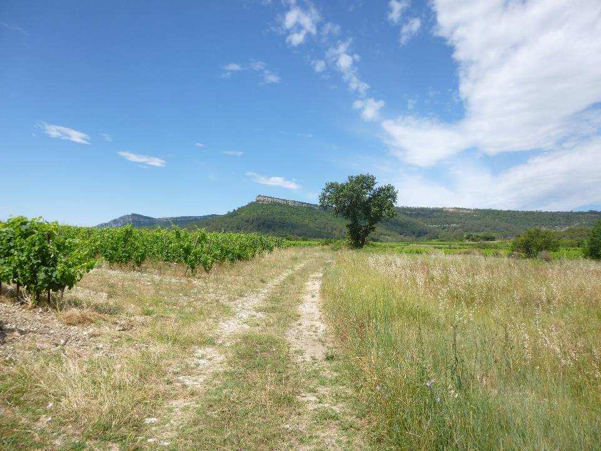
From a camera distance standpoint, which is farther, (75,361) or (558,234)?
(558,234)

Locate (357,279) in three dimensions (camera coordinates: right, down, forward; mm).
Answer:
(1971, 1863, 9992)

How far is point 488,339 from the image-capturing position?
4.11 meters

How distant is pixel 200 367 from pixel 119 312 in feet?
11.8

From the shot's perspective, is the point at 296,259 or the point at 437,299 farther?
the point at 296,259

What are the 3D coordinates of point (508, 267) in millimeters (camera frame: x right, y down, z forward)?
(8052, 1610, 11234)

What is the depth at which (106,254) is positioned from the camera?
1477 cm

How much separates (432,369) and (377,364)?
712 millimetres

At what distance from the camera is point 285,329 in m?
7.15

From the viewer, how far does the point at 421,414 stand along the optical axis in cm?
292

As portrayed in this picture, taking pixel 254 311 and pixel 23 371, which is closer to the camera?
pixel 23 371

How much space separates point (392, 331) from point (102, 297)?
7667 mm

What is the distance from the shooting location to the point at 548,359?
3592 mm

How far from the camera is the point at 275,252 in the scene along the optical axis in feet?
115

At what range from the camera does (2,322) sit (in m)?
5.19

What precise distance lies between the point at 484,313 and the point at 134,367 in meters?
6.34

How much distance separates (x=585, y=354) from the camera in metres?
3.55

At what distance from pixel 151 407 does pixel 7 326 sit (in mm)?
3695

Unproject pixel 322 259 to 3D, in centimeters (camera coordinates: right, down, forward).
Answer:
(226, 347, 2958)

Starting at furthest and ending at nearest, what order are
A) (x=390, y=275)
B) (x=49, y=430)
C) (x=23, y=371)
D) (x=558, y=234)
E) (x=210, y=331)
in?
(x=558, y=234), (x=390, y=275), (x=210, y=331), (x=23, y=371), (x=49, y=430)

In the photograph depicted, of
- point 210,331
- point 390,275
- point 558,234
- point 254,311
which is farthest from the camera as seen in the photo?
point 558,234

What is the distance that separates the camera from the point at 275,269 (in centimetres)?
1939

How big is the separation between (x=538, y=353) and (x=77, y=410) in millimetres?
5679
